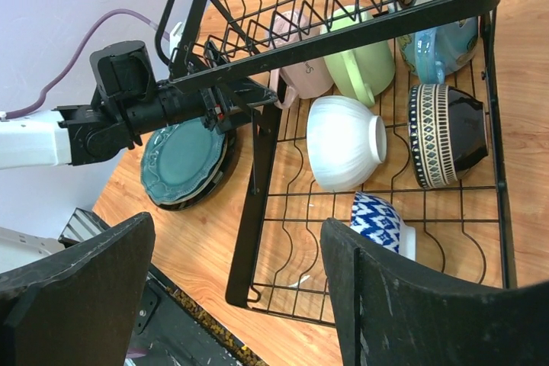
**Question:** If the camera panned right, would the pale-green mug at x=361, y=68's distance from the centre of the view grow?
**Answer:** no

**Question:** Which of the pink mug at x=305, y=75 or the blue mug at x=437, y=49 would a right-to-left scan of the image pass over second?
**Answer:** the pink mug

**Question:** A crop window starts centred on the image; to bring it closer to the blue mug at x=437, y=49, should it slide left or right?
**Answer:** right

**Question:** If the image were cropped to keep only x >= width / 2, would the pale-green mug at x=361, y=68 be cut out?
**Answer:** no

